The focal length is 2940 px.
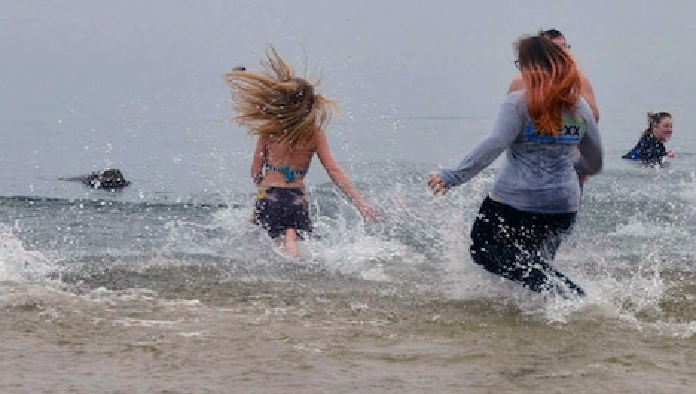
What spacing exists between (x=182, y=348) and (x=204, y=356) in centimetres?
34

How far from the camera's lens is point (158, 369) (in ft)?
48.3

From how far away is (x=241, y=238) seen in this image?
23.2 m

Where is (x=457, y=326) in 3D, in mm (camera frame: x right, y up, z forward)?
(623, -737, 16764)

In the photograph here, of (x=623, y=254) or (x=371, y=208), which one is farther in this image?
(x=623, y=254)

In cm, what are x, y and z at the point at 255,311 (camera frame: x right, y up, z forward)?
(-55, -68, 1757)

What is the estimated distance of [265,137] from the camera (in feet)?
63.6

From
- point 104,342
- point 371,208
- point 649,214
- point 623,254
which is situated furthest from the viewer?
point 649,214

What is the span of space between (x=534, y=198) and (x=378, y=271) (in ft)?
14.7

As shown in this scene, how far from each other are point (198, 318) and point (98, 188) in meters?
17.9

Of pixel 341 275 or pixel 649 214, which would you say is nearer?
pixel 341 275

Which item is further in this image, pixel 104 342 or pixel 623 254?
pixel 623 254

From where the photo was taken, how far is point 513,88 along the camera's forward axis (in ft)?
57.9

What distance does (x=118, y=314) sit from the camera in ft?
56.6

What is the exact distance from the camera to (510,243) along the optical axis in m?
16.3

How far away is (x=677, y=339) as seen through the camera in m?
16.2

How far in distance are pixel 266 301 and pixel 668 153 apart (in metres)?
20.9

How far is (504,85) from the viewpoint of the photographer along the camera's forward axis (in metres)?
74.5

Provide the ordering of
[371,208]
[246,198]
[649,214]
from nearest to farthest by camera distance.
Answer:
[371,208], [649,214], [246,198]

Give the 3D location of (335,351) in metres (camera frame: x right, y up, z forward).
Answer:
(-0.07, -0.82, 15.55)

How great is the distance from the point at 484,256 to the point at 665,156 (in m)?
22.3

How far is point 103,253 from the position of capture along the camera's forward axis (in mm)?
22824

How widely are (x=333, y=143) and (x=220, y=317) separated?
30.7 m
